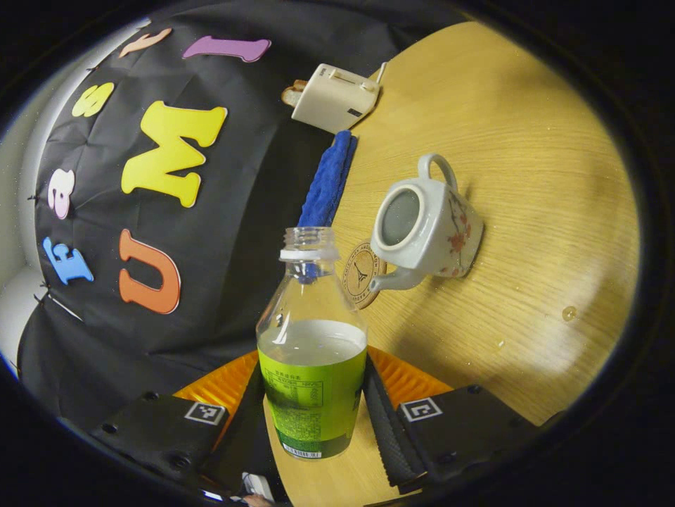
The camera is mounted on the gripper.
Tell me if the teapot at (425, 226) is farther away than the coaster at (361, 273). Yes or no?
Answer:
No.
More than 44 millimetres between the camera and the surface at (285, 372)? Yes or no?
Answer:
Yes.
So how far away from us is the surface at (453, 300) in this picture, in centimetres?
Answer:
Its depth is about 13.1 centimetres.
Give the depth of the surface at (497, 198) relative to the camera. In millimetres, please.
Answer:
Depth: 117 millimetres.
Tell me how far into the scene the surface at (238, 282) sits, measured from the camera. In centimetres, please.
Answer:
55.9 centimetres or so.
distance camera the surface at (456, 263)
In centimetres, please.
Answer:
11.3 centimetres, roughly.
